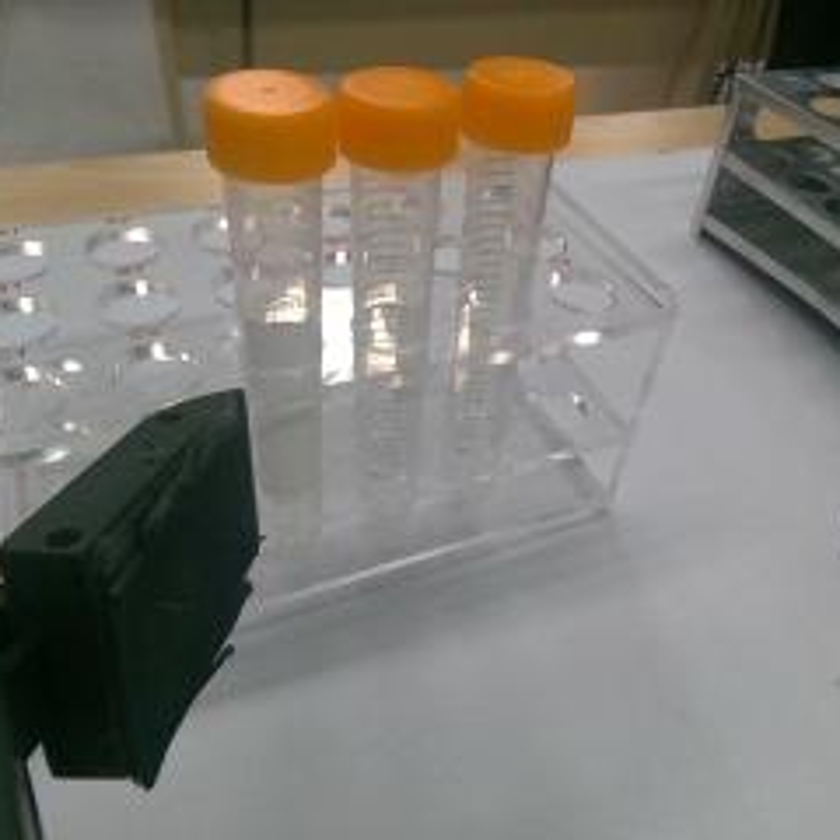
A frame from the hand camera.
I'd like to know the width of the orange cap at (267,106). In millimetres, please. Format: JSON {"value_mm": 20}
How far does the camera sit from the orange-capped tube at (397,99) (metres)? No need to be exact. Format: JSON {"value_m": 0.12}
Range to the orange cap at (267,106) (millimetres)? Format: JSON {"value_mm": 116}
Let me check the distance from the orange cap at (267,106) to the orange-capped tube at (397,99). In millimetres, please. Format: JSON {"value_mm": 21}
